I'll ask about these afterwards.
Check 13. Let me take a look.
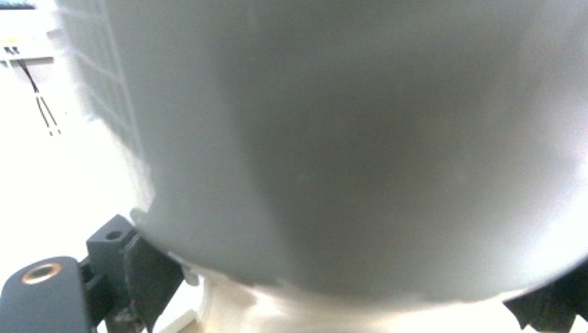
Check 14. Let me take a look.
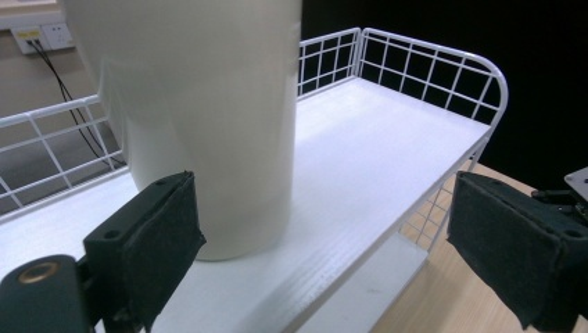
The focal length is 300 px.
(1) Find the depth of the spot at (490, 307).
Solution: Depth: 0.34 m.
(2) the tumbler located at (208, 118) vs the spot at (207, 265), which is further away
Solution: It would be the spot at (207, 265).
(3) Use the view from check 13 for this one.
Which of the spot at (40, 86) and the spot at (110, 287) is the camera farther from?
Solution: The spot at (40, 86) is farther.
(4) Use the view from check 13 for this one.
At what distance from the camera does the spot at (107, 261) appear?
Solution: The spot at (107, 261) sits about 0.07 m away.
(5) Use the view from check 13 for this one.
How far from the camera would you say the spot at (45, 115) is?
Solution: Roughly 1.27 m from the viewpoint.
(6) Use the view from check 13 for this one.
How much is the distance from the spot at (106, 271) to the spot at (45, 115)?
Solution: About 1.59 m, straight-line.
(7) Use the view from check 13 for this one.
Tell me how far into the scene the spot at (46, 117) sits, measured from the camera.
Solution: Depth: 1.27 m.
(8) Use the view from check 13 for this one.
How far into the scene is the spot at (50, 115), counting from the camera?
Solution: Estimated at 1.29 m.
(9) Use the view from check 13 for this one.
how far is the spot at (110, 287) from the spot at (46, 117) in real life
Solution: It comes to 1.59 m.
